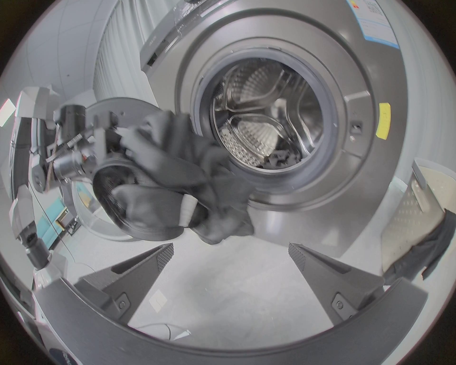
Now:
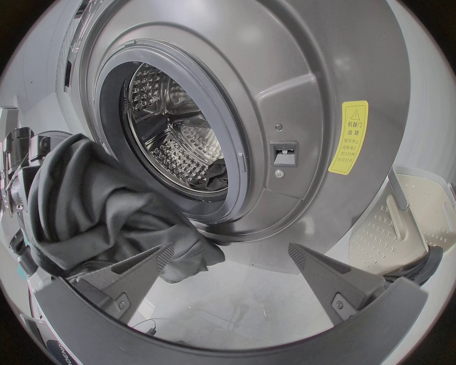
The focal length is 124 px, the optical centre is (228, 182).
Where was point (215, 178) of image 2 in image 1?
[279, 162]
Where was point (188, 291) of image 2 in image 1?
[231, 275]
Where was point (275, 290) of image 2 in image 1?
hidden
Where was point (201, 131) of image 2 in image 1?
[256, 127]
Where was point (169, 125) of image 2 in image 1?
[228, 120]
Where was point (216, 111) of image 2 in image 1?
[326, 101]
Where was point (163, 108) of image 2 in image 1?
[224, 105]
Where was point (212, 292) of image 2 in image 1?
[256, 276]
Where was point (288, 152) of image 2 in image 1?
[357, 127]
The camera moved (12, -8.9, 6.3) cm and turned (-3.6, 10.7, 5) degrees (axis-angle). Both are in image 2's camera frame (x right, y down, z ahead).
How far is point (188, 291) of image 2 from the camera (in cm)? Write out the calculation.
In image 1: (231, 275)
Lens distortion: too large to triangulate
Estimated depth ~ 38.0 cm
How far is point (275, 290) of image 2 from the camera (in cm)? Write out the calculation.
In image 1: hidden, so can't triangulate
Estimated depth ~ 33.0 cm
